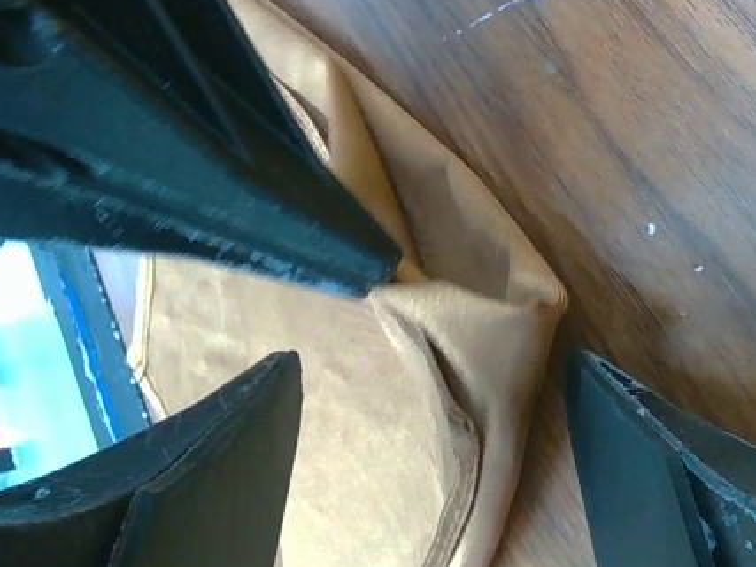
Input: Estimate the left/right move needed to align the gripper with the cloth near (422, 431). Measure in centimeters.
Output: 0.3 left
Input: How far ahead of the fingertips is the cloth, measured along the gripper's pointing direction? Measure in centimeters. Digits only.
Output: 1.2
